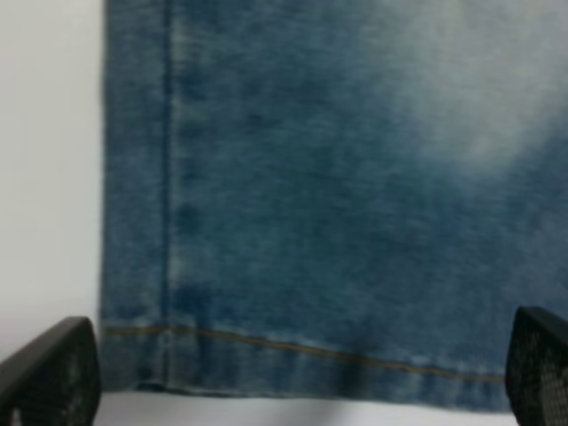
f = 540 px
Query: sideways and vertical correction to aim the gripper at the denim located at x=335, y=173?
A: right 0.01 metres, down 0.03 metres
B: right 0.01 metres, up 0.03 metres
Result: B
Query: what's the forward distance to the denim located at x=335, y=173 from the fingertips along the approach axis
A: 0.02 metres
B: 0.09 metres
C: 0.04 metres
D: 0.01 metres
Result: C
